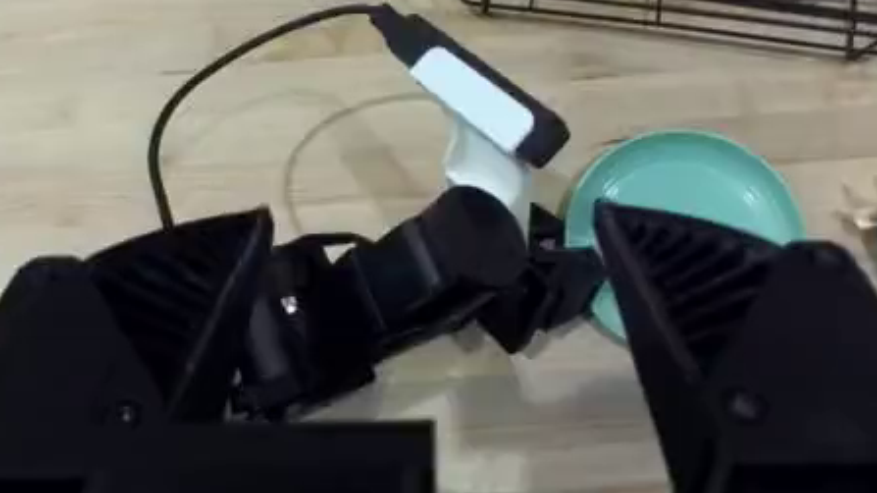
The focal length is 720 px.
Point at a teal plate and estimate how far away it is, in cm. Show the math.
Pixel: (677, 171)
Edge pixels: (574, 189), (786, 185)
Apparent span = √((786 - 574)² + (189 - 185)²) = 212 px
Real span ≈ 16.1 cm
Depth = focal length · real span / apparent span = 720 · 16.1 / 212 = 54.7 cm
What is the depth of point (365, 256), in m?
0.36
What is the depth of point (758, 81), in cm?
60.9
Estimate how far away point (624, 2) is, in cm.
63.7
